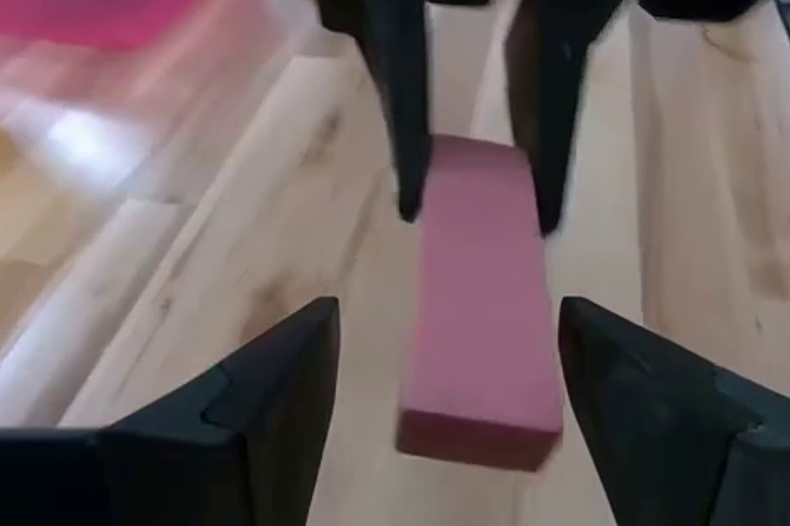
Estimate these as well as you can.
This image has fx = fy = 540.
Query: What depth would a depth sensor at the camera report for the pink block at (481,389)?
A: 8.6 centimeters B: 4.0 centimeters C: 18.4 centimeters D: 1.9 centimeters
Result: A
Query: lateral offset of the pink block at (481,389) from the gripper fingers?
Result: right by 0.2 centimeters
